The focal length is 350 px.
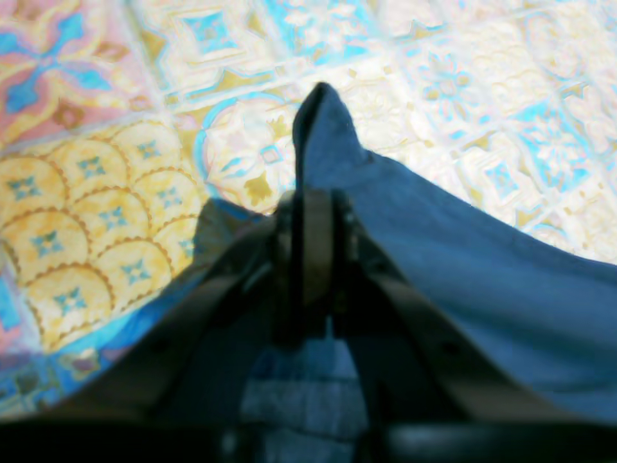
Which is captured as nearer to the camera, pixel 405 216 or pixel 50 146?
pixel 50 146

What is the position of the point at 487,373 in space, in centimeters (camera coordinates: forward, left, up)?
(5.8, -3.0, -2.4)

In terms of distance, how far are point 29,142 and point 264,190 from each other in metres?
0.12

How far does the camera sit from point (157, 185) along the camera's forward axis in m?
0.18

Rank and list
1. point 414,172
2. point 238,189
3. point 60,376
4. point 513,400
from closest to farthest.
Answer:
point 513,400 → point 60,376 → point 238,189 → point 414,172

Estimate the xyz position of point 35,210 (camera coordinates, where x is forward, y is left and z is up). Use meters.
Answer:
(0.162, 0.126, 0.010)

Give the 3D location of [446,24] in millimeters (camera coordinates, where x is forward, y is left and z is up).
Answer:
(313, -124, 186)

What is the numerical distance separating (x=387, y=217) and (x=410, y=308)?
0.481ft

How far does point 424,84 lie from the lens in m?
0.28

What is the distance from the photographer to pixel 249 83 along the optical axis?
22.3 cm

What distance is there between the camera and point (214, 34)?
225mm

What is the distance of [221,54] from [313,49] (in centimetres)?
6.7

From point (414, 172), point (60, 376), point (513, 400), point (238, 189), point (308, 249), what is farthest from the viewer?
point (414, 172)

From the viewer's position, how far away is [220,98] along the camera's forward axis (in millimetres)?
212

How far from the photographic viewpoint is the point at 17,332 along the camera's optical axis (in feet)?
0.48

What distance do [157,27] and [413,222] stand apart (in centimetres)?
19.7

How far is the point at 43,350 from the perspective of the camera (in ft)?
0.48

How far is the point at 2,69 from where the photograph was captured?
17.5 cm

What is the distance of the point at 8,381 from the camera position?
141mm

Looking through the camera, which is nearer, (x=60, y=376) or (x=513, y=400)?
(x=513, y=400)

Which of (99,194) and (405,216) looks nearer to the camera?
(99,194)

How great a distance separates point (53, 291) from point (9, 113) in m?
0.09

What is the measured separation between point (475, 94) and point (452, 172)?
0.09m
